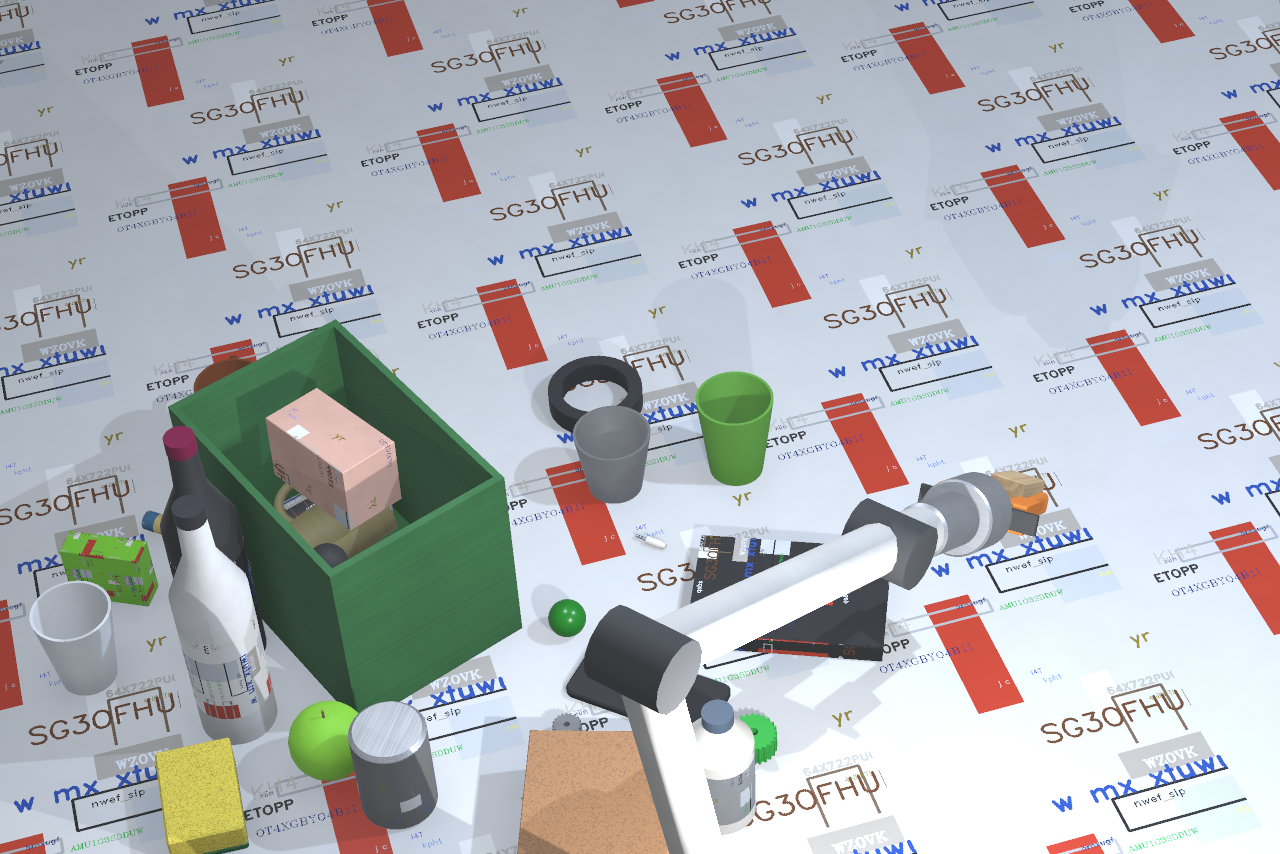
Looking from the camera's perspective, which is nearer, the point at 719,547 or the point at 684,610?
the point at 684,610

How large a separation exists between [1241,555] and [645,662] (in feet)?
3.397

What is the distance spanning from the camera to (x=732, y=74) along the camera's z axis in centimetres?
324.0

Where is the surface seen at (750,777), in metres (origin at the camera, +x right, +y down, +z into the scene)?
(0.103, 0.327, 2.353)

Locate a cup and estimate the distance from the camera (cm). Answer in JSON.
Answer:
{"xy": [613, 451], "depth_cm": 273.1}

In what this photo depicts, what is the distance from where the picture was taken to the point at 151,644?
2.592 meters

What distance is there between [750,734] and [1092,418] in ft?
2.123

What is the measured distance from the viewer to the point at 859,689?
2507 mm

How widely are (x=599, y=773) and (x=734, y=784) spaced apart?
0.130 meters

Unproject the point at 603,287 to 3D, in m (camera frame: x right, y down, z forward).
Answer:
(-0.043, -0.163, 2.956)

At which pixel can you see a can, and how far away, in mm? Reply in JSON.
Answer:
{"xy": [393, 765], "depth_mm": 2337}

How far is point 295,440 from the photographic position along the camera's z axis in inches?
98.32

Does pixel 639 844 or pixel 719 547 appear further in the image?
pixel 719 547

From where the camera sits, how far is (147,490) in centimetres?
275.2

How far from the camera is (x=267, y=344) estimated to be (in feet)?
9.555

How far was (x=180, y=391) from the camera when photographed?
9.391 feet

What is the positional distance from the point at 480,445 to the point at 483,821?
511 mm

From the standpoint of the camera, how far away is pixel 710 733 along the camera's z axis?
2.316 meters
